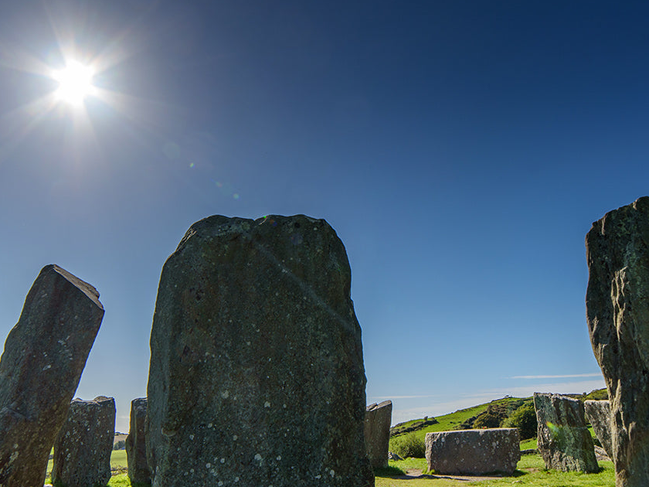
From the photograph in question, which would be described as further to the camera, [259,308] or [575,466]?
[575,466]

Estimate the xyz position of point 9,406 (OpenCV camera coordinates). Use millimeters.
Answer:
(-4025, 2107, 6528)

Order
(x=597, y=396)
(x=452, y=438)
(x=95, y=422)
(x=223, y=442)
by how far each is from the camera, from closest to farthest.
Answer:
(x=223, y=442), (x=95, y=422), (x=452, y=438), (x=597, y=396)

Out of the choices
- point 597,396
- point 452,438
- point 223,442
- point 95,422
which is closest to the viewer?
point 223,442

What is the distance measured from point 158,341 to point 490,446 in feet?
50.6

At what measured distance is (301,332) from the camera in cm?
660

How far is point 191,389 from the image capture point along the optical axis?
21.1 ft

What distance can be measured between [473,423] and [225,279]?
35514 millimetres

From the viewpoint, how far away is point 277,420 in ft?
20.5

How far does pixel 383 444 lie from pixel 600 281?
48.1 ft

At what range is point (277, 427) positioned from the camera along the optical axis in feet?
20.4

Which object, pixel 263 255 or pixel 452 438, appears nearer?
pixel 263 255

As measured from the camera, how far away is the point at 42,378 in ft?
22.2

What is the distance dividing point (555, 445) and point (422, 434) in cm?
1802

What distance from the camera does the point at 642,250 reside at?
6.33 m

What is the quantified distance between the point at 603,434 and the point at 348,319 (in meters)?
15.6

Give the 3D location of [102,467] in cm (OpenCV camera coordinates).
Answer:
(-686, 694, 1570)

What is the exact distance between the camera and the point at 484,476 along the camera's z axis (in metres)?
18.1

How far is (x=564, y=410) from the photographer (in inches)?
729

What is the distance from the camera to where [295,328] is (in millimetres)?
6638

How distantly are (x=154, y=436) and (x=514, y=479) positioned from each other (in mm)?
14036

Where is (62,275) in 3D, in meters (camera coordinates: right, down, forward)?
(-3.87, 0.50, 7.58)

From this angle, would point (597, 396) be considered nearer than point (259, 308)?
No
